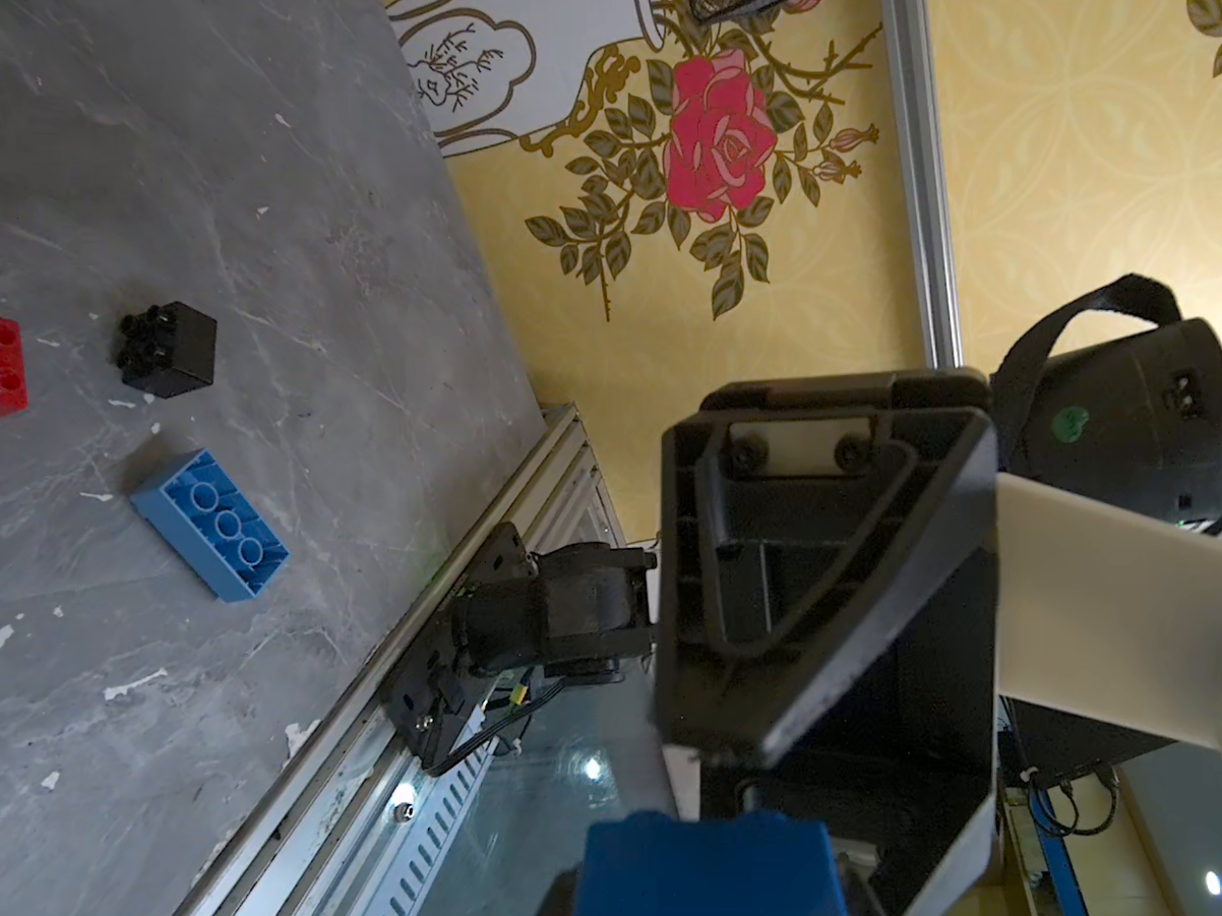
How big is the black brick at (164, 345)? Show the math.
Physical size ≈ 4.0 cm
Opposite edges: (161, 397), (167, 303)
Size in the image = √((167 − 161)² + (397 − 303)²) = 94 px
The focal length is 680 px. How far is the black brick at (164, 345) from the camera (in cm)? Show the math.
Depth = focal length × physical size ÷ size in the image = 680 × 4.0 ÷ 94 = 28.9 cm
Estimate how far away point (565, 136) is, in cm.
64.6
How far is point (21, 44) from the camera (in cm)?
29.2
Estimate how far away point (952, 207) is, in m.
0.623
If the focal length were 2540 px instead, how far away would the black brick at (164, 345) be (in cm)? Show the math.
Depth = focal length × physical size ÷ size in the image = 2540 × 4.0 ÷ 94 = 108.1 cm
